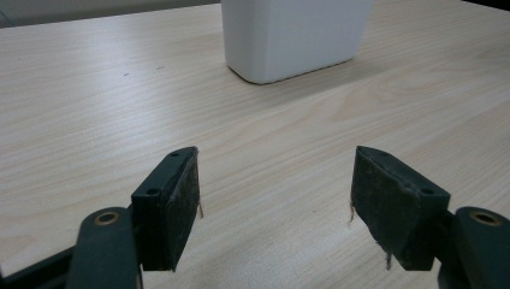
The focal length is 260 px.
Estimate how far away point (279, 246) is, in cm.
12.9
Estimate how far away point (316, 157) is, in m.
0.177
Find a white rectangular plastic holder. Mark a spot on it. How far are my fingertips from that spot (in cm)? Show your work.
Where the fingertips would meet: pixel (277, 162), depth ≈ 11.4 cm
White rectangular plastic holder: pixel (289, 37), depth ≈ 22.3 cm
Forward = object depth - fingertip depth = 22.3 - 11.4 = 10.9 cm
Right of the fingertips ≈ 2.0 cm
Down from the fingertips ≈ -9.9 cm
Total distance = √(forward² + right² + down²) = √(10.9² + 2.0² + (-9.9)²) = 14.9 cm
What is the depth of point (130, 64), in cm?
27.1
